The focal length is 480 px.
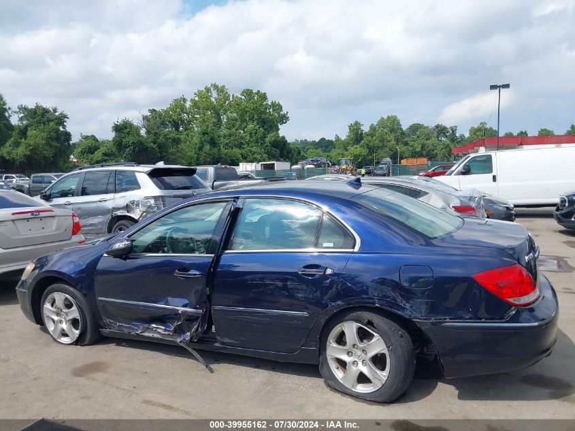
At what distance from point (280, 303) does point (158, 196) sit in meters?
5.86

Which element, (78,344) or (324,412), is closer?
(324,412)

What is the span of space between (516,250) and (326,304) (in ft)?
4.55

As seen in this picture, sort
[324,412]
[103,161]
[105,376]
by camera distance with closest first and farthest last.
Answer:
[324,412] → [105,376] → [103,161]

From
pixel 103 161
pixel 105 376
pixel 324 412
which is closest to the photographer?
pixel 324 412

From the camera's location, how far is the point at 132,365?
4.25 m

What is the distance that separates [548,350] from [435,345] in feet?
2.54

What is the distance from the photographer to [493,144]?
46.8 metres

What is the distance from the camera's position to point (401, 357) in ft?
10.8

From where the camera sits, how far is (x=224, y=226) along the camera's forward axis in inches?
158

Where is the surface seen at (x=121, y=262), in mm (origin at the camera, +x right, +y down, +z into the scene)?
(-1527, 432, 4367)

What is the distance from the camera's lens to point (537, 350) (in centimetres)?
317

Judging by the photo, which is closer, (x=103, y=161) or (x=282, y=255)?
(x=282, y=255)

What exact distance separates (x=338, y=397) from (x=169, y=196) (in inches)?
246

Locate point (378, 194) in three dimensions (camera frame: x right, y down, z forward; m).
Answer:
(0.81, -0.19, 4.23)

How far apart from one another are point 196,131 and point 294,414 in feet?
182

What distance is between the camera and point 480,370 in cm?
320

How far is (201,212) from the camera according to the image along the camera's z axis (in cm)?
427

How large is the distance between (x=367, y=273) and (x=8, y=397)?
296cm

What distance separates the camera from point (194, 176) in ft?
32.6

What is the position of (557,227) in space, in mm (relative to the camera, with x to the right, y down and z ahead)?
(6798, 291, 11953)

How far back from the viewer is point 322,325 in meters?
3.51

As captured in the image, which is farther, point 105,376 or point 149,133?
point 149,133
